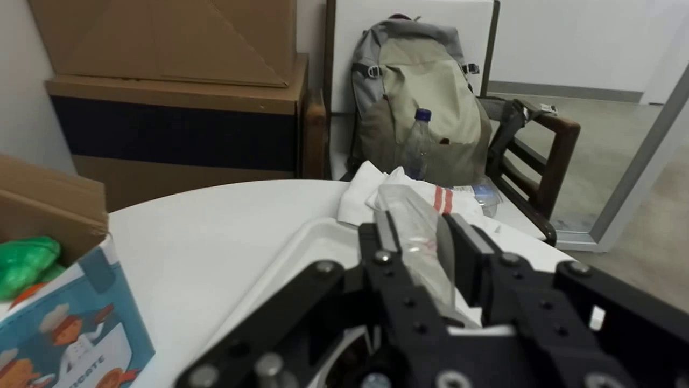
**What's the as-the-crow-flies distance from the spot at pixel <514, 355> to the spot at pixel <230, 195>?
A: 1.211 metres
B: 0.568 metres**
B

**Depth order question: does the spot at pixel <589, 205> come after the spot at pixel <230, 195> going away from the camera?
A: No
B: Yes**
B

**Which sits in front relative to the camera, the spot at pixel <530, 132> or the spot at pixel <514, 355>?
A: the spot at pixel <514, 355>
B: the spot at pixel <530, 132>**
A

**How far from the camera would you say the spot at pixel <463, 346> is?
A: 0.086 metres
B: 0.259 metres
C: 0.050 metres
D: 0.149 metres**
A

**What's the depth to the spot at pixel <630, 235>?
A: 1.343 metres
B: 2.771 metres
C: 1.929 metres**
C

**Tell me the distance between the camera and the spot at pixel <408, 206>.
A: 0.042 metres
B: 0.179 metres
C: 0.087 metres
D: 0.369 metres**
B

**Find the distance between the spot at pixel <630, 235> and the spot at pixel <530, 132>.
A: 1.909 metres
B: 1.337 metres
C: 0.937 metres
D: 2.726 metres**
B

